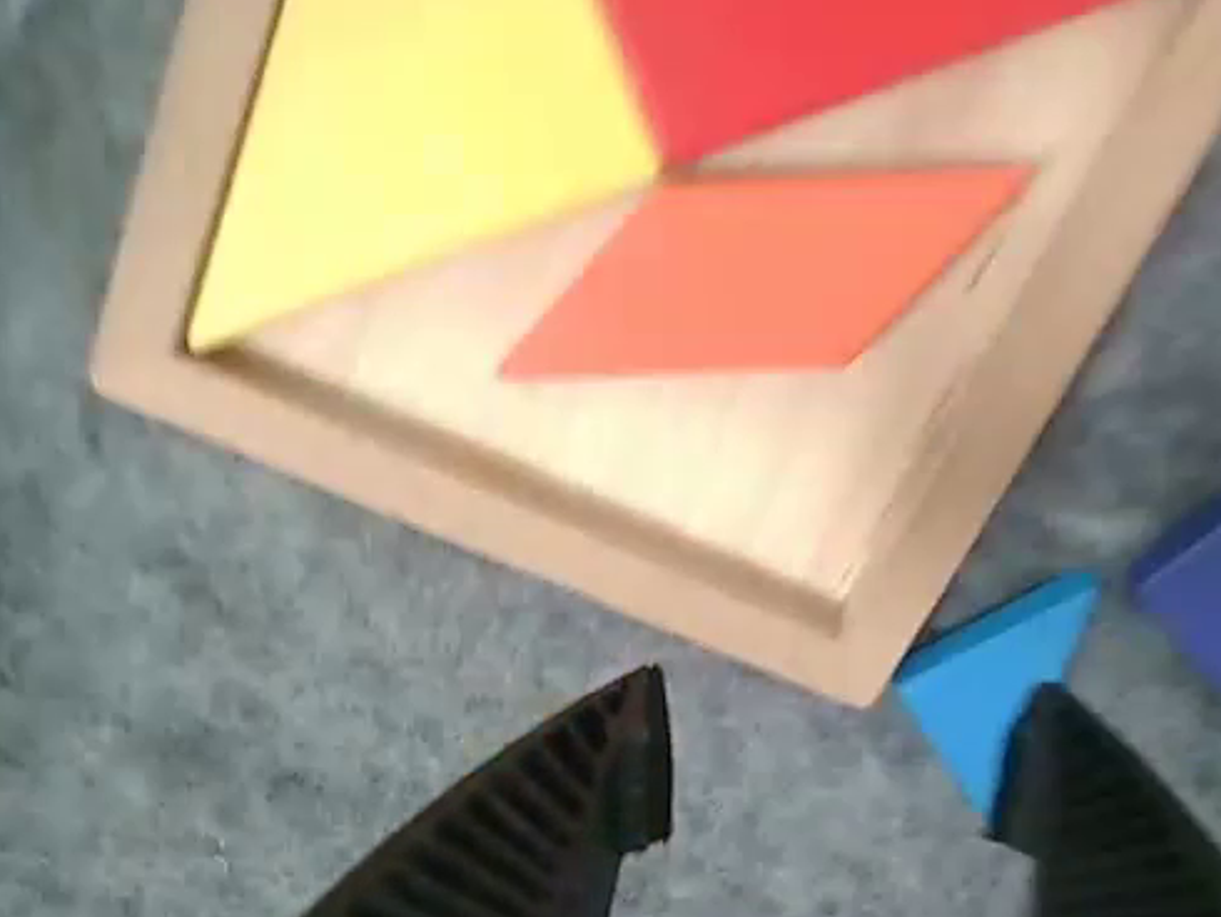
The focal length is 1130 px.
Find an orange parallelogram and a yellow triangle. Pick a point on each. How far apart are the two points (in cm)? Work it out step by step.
Orange parallelogram: pixel (756, 267), depth ≈ 15.7 cm
Yellow triangle: pixel (422, 110), depth ≈ 14.9 cm
Difference across the image ≈ 4.8 cm
Depth difference = 15.7 - 14.9 = 0.8 cm
Straight-line distance = √(difference across the image² + depth difference²) = √(4.8² + 0.8²) = 4.9 cm
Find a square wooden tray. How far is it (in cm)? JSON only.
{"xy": [768, 571], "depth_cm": 17.4}
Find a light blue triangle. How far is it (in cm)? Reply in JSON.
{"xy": [992, 686], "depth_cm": 17.6}
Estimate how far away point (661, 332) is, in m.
0.16
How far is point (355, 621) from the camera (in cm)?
18.4
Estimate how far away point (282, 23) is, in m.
0.14
